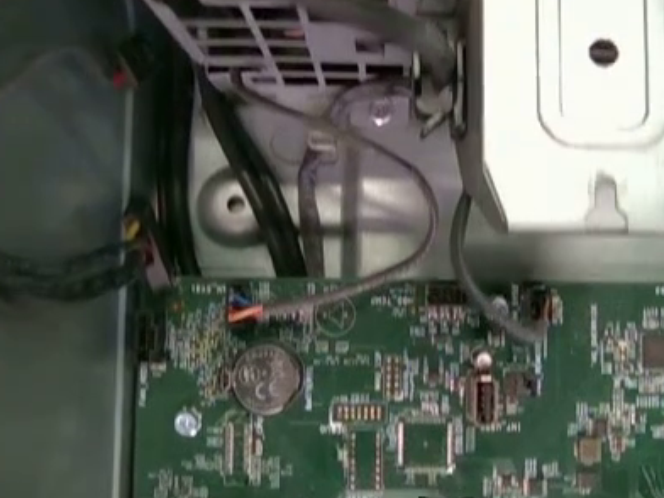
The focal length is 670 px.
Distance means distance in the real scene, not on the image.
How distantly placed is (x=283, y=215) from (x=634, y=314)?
11.8cm

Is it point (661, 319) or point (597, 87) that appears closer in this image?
point (597, 87)

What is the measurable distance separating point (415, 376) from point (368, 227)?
0.170 ft

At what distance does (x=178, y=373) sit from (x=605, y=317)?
0.134 meters

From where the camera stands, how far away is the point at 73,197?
176mm

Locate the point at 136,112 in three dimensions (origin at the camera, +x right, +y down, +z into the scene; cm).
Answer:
(-6.0, -4.2, 21.4)

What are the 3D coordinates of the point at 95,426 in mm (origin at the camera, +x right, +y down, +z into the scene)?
(-64, 49, 192)

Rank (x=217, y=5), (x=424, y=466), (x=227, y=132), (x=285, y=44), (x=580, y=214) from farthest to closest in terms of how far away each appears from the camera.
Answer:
(x=227, y=132) → (x=424, y=466) → (x=285, y=44) → (x=217, y=5) → (x=580, y=214)

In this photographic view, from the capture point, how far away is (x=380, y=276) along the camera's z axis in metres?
0.210

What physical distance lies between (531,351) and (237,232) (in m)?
0.103

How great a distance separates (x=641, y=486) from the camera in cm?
19.9

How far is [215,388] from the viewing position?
0.691ft

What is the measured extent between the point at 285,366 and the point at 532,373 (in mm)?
76

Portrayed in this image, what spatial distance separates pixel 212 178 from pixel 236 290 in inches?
1.71

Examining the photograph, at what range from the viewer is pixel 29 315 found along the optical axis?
15.7 cm

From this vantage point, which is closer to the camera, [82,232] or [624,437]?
[82,232]

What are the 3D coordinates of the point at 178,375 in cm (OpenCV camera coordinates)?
(-4.6, 3.9, 21.2)

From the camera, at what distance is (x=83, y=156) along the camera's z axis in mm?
181

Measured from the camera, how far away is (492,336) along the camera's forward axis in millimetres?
205

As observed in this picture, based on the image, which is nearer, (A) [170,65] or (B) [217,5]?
(B) [217,5]

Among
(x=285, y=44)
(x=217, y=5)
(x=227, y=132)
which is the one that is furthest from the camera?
(x=227, y=132)

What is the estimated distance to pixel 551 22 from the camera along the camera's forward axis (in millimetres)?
128

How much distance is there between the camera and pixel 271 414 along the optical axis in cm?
20.9
